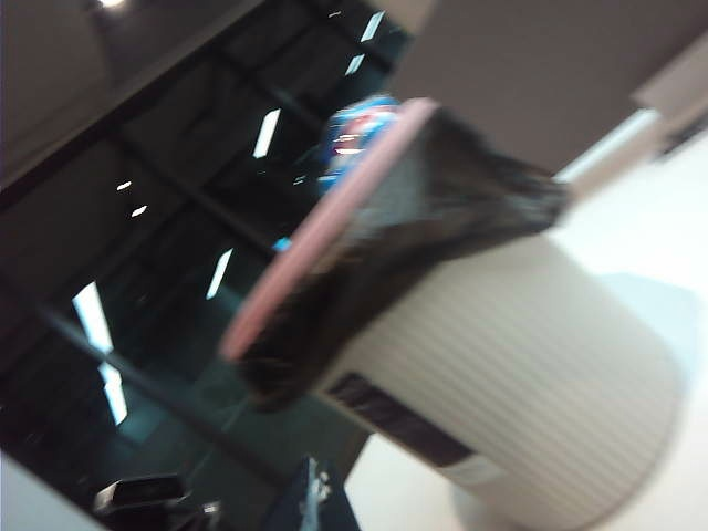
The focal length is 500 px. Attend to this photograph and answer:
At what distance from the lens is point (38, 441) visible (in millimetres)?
2712

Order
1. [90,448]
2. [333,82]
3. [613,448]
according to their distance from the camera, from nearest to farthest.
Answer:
[613,448]
[90,448]
[333,82]

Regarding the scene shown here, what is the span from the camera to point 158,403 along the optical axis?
2.722m

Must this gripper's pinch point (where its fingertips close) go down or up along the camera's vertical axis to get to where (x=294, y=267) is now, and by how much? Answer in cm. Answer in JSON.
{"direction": "up", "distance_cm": 3.5}

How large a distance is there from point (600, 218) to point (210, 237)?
2.996 meters

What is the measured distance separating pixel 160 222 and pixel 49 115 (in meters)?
0.900

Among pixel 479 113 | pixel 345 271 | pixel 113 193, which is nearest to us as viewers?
pixel 345 271

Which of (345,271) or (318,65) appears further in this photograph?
(318,65)

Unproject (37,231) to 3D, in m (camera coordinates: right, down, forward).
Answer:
(-1.863, -0.186, 2.913)

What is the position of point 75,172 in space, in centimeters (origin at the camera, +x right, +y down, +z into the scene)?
(-170.6, -55.1, 303.1)

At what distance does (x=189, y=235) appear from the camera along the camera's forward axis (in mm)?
3336

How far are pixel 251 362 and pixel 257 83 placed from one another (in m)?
3.891

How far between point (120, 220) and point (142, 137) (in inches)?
22.97

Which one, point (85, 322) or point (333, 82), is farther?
point (333, 82)

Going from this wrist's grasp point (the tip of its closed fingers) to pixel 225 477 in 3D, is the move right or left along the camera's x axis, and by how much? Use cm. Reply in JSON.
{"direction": "left", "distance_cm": 69.9}

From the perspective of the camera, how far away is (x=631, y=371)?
0.350 meters

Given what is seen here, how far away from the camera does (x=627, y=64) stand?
0.670m

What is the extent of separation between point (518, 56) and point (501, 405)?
1.934 ft

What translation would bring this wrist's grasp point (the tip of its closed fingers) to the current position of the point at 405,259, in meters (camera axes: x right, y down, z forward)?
(0.034, -0.040, 0.187)

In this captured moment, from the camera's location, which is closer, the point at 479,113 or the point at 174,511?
the point at 174,511

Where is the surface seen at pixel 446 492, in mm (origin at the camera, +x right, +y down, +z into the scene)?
(90, 240, 530)

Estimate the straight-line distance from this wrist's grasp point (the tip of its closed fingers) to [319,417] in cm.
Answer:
292.2

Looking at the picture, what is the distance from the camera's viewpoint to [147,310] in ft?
10.128

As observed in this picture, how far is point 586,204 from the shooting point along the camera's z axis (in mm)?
733

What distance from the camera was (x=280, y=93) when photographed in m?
3.840

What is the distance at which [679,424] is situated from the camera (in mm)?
335

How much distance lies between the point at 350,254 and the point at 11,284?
3167 mm
